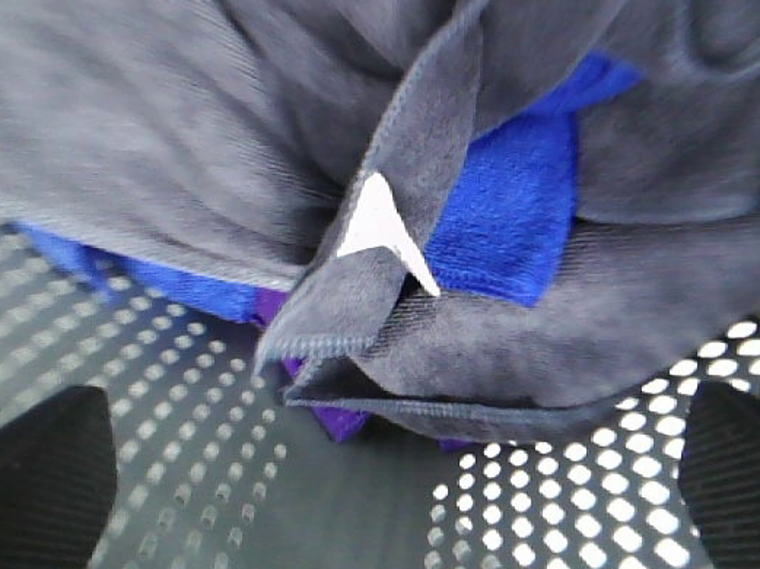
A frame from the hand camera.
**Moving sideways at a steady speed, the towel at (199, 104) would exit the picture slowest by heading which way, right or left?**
right

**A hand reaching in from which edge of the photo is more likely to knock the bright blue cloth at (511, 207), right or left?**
right

